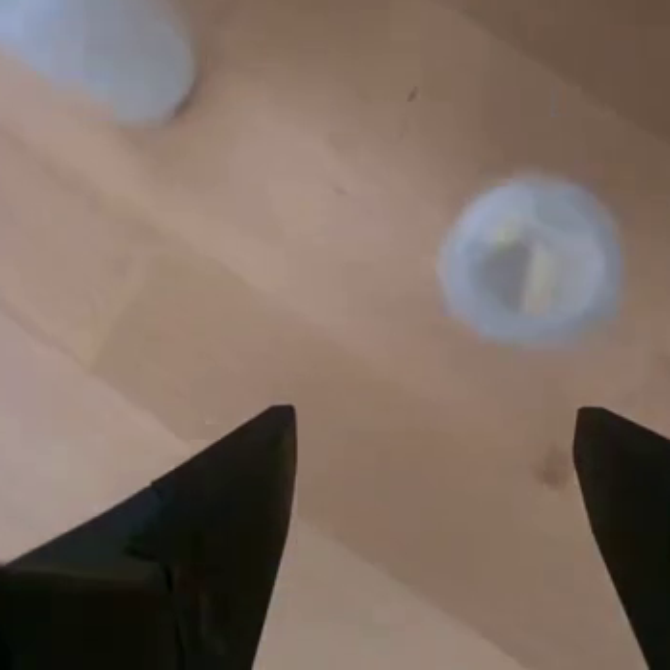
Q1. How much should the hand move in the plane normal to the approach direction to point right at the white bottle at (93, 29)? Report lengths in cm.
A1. Left 7.1 cm / up 6.7 cm.

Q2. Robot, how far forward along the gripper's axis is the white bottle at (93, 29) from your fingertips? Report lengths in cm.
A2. 4.5 cm.

